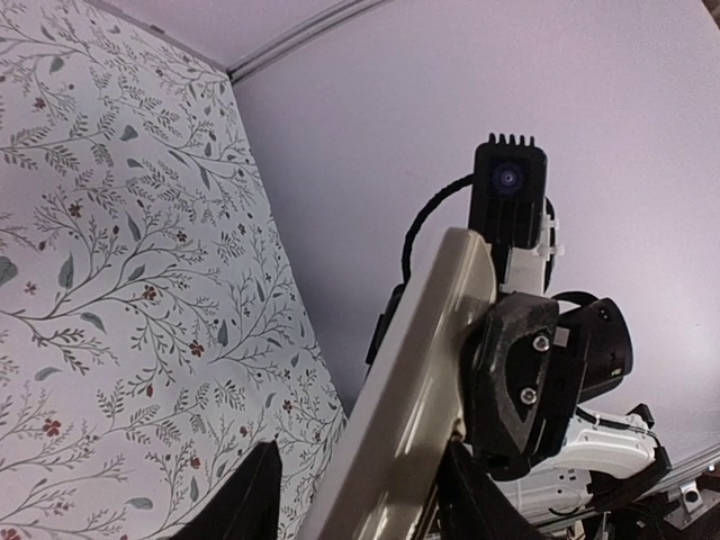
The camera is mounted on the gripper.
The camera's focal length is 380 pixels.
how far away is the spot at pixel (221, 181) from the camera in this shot It's 20.0 inches away.
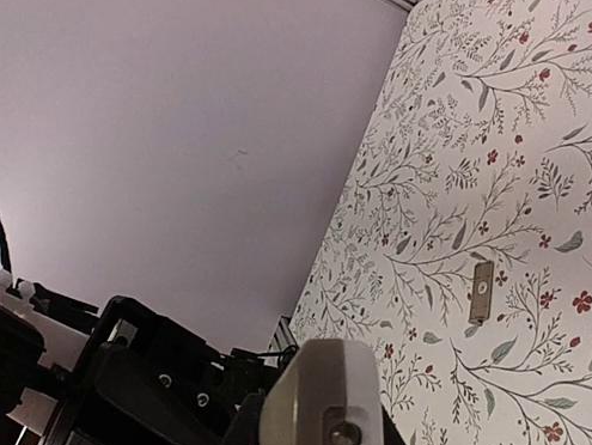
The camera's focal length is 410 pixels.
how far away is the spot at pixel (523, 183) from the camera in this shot It's 13.3 inches away.
